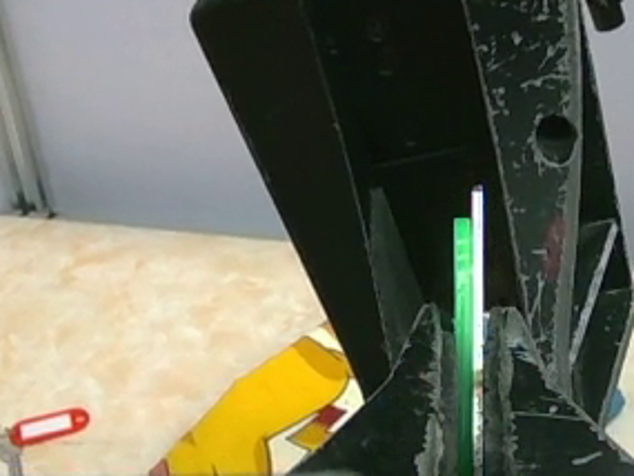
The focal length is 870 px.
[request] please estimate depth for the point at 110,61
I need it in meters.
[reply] 0.86 meters.
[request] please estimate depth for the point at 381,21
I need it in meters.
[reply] 0.16 meters.
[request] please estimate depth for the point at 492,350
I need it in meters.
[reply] 0.12 meters.
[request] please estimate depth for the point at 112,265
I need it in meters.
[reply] 0.79 meters.
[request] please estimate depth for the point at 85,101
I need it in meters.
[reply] 0.89 meters.
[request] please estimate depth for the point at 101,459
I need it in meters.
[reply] 0.58 meters.
